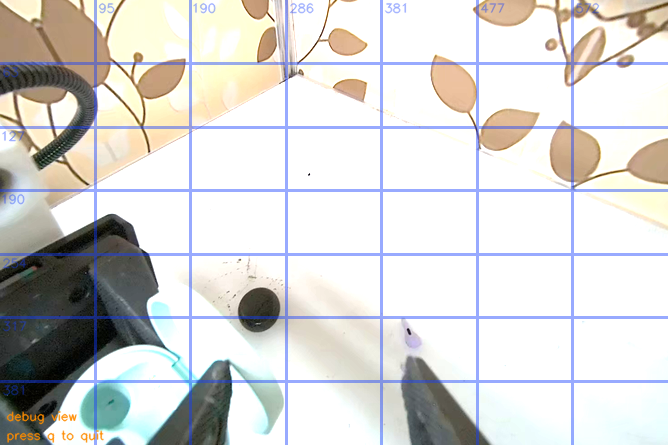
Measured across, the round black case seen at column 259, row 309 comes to 4.9 cm.
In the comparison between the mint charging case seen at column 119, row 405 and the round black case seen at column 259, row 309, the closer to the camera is the mint charging case.
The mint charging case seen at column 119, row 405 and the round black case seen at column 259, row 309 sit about 25.5 cm from each other.
